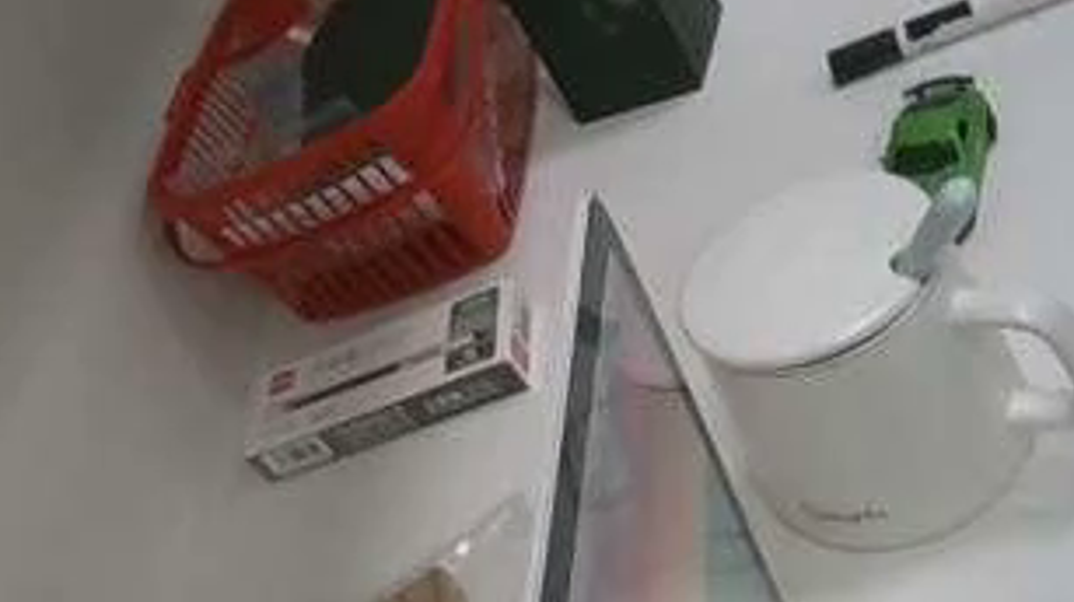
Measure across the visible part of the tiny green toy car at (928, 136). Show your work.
Actual size ≈ 4.0 cm
Endpoints: (890, 136), (995, 136)
Size in the image = 995 − 890 = 105 px
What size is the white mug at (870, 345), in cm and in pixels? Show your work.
Actual size ≈ 11.9 cm
Endpoints: (764, 212), (994, 499)
Size in the image = √((994 − 764)² + (499 − 212)²) = 368 px
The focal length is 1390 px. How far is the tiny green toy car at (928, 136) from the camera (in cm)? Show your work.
Depth = focal length × actual size / size in the image = 1390 × 4.0 / 105 = 53.0 cm
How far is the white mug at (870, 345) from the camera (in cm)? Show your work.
Depth = focal length × actual size / size in the image = 1390 × 11.9 / 368 = 44.9 cm
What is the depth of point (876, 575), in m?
0.461
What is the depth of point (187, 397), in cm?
72.0
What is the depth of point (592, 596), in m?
0.261
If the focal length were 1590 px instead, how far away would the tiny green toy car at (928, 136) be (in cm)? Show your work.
Depth = focal length × actual size / size in the image = 1590 × 4.0 / 105 = 60.6 cm
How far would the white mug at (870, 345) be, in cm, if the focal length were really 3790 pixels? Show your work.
Depth = focal length × actual size / size in the image = 3790 × 11.9 / 368 = 122.6 cm
